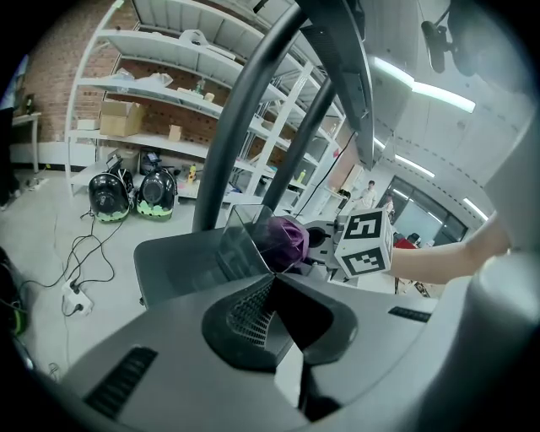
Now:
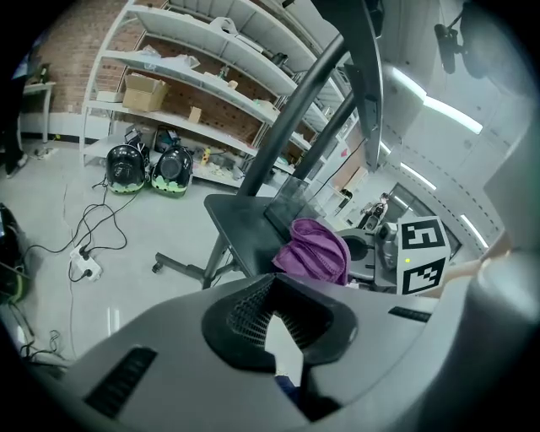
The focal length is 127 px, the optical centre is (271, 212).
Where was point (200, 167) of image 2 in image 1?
[187, 186]
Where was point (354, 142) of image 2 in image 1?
[345, 139]
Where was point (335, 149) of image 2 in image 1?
[326, 150]
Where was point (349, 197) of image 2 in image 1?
[348, 196]
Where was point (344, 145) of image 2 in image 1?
[335, 145]
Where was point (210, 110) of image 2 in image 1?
[192, 126]
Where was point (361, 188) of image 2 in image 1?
[359, 186]
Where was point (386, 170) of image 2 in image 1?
[381, 165]
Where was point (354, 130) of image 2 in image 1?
[344, 128]
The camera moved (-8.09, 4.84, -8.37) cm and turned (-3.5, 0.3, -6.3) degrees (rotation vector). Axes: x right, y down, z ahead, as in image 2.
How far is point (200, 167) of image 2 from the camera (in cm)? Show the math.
In image 1: (187, 186)
Lens distortion: too large to triangulate
Estimated depth ≈ 125.2 cm
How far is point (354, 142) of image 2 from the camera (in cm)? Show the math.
In image 1: (345, 139)
Lens distortion: too large to triangulate
Estimated depth ≈ 276.1 cm
